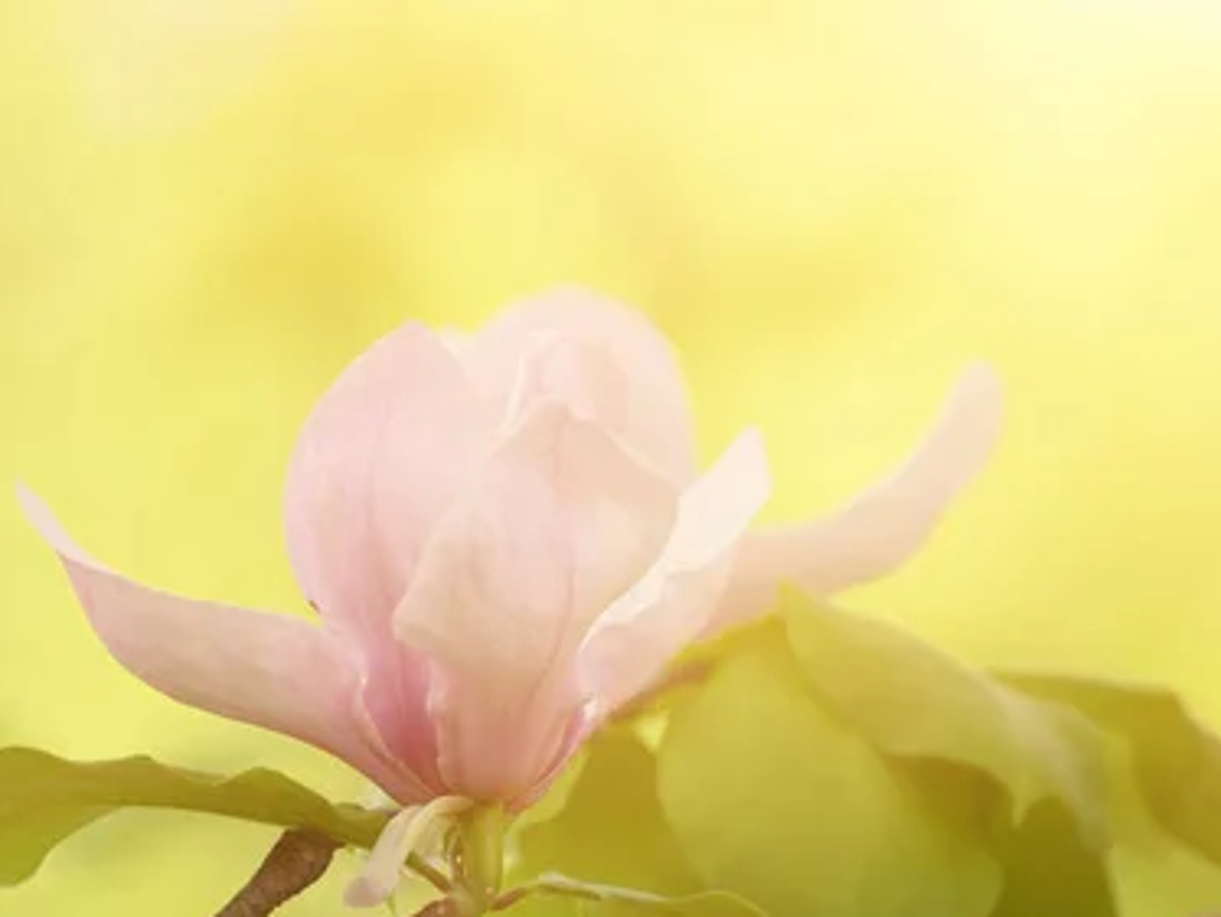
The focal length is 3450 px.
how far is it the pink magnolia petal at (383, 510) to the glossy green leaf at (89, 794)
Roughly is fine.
3 inches.
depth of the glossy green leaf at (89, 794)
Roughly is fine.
22 inches.
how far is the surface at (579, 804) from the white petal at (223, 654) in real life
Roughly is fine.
5 inches.
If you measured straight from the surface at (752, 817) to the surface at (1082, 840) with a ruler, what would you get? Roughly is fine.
3 inches.
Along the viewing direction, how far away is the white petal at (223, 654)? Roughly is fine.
22 inches.
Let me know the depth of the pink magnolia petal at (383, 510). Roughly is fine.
22 inches.
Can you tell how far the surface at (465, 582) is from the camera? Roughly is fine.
21 inches.
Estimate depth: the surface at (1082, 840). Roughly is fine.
26 inches.
